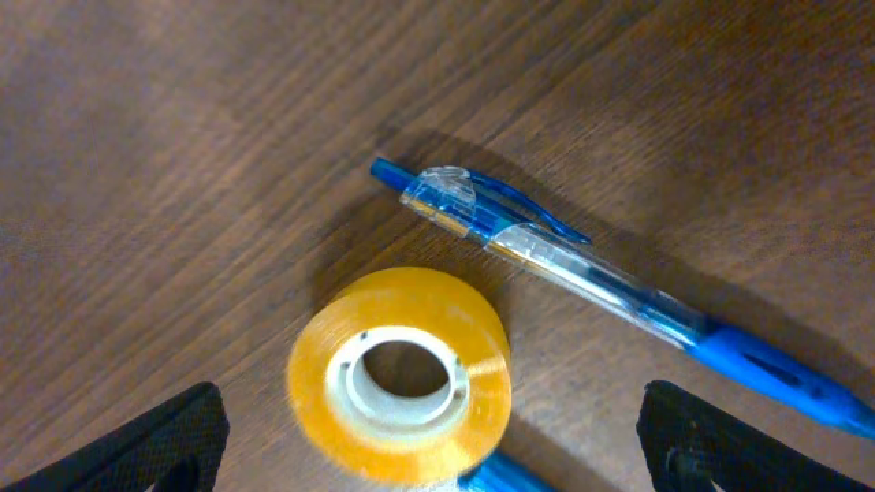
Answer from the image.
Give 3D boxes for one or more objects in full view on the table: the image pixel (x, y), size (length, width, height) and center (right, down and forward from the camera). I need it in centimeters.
yellow tape roll: [373, 433]; [5.4, 5.3, 2.1]; [-0.9, 3.3, 11.8] cm

